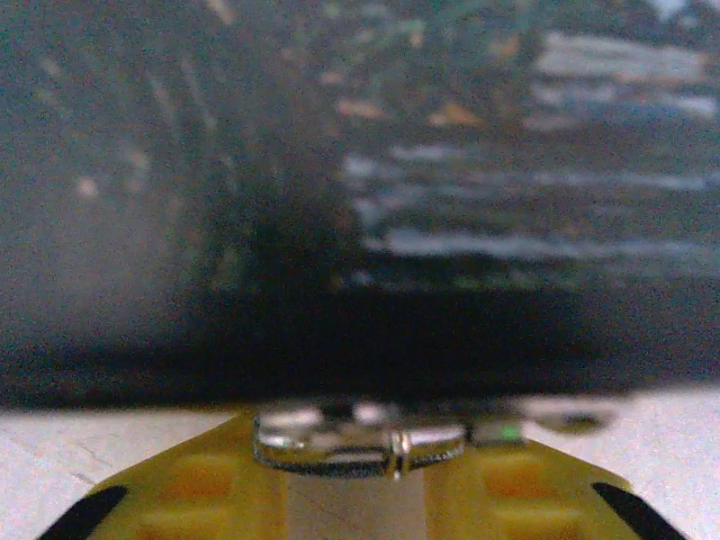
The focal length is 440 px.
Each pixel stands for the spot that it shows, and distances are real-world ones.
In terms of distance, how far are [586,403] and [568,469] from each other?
0.047 meters

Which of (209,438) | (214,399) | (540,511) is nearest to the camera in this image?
(540,511)

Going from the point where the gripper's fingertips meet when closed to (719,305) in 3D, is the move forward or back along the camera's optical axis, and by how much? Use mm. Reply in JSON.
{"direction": "forward", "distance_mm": 25}

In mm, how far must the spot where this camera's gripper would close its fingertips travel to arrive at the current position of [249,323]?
36

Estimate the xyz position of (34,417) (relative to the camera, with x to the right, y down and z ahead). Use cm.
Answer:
(-6.8, 3.1, 9.3)

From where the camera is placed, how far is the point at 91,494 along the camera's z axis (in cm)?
6.1

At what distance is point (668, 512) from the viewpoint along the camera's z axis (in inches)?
3.98

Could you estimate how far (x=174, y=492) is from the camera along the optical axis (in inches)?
2.48

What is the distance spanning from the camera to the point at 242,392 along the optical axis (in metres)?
0.099

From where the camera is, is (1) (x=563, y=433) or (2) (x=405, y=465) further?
(1) (x=563, y=433)

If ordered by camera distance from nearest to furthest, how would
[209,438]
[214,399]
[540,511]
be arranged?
[540,511]
[209,438]
[214,399]

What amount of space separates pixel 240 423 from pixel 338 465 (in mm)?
25

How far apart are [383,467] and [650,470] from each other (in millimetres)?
76

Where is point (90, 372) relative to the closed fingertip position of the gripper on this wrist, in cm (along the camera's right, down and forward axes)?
(-5.9, -1.3, 0.4)

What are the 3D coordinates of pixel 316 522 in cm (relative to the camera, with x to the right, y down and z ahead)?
(-0.8, 5.3, 9.3)

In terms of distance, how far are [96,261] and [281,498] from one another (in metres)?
0.072

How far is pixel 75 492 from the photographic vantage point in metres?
0.090

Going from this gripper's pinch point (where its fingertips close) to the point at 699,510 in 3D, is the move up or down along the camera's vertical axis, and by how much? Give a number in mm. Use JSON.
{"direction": "down", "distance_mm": 20}

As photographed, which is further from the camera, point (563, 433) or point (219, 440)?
point (563, 433)

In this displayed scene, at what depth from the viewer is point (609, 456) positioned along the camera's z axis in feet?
0.340

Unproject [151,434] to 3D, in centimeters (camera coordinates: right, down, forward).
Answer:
(-4.4, 3.5, 9.5)

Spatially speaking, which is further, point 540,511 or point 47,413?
point 47,413

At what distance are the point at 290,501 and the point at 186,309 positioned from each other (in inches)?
1.95

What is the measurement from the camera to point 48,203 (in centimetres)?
10.6

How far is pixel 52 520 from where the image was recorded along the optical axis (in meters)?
0.088

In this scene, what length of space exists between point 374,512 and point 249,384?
39mm

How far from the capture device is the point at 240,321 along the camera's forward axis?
0.103 m
